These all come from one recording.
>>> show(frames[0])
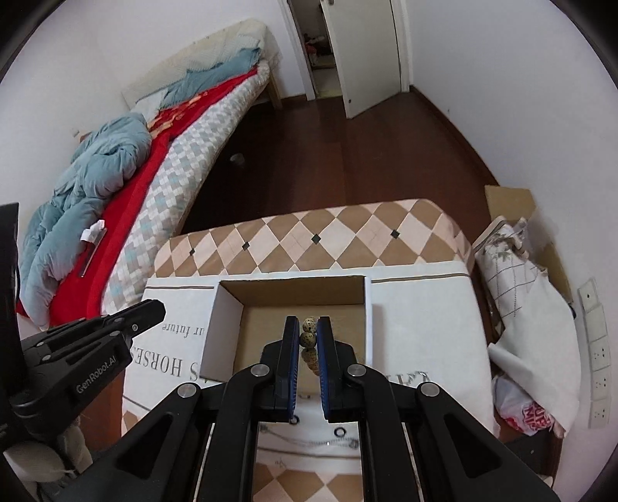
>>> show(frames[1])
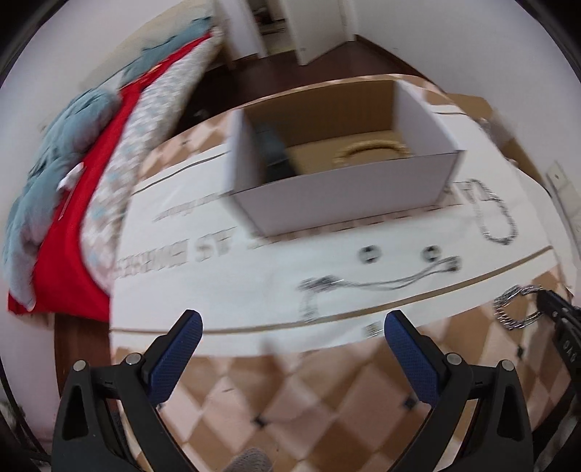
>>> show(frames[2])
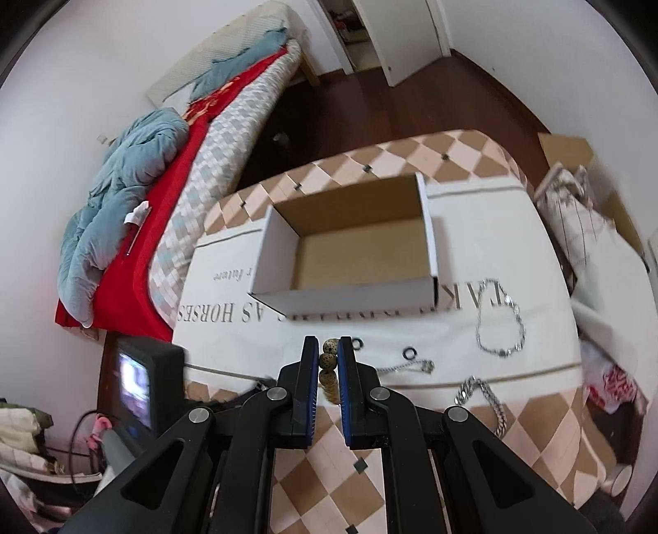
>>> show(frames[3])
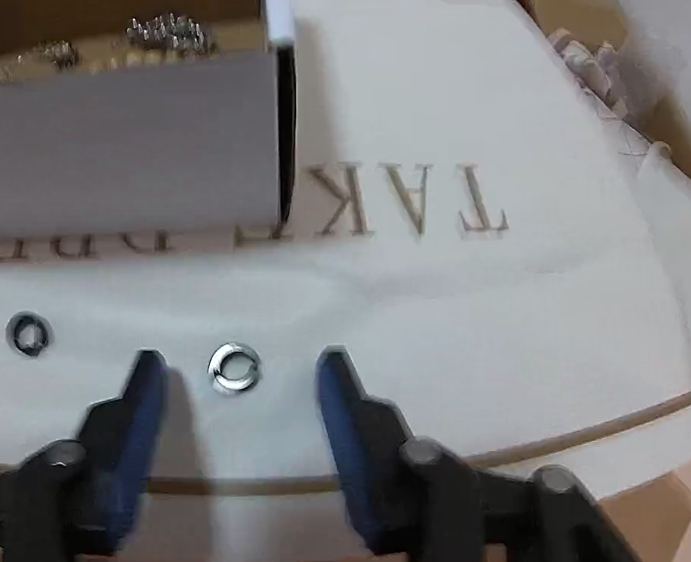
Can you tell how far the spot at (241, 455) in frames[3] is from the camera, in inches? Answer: It's about 4.7 in away.
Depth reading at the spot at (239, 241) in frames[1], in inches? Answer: I'd estimate 8.5 in.
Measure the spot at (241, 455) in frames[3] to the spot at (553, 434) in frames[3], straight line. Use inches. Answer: They're about 3.8 in apart.
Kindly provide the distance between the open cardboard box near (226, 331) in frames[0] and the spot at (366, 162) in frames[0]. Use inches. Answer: It's about 44.7 in.
